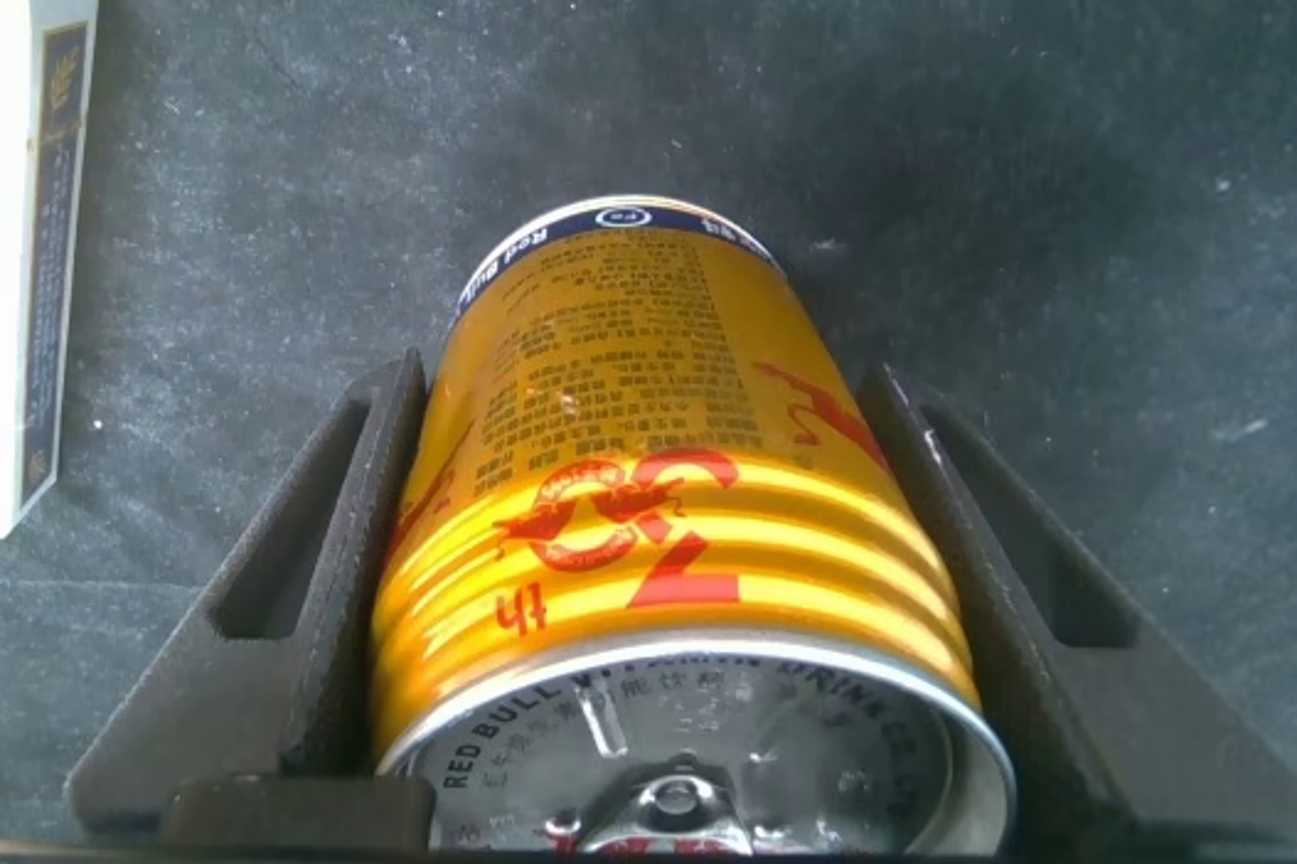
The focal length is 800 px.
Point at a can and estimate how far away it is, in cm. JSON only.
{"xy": [675, 683], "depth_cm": 7.4}
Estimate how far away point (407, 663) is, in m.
0.080
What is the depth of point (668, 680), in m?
0.073
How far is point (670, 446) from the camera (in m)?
0.081
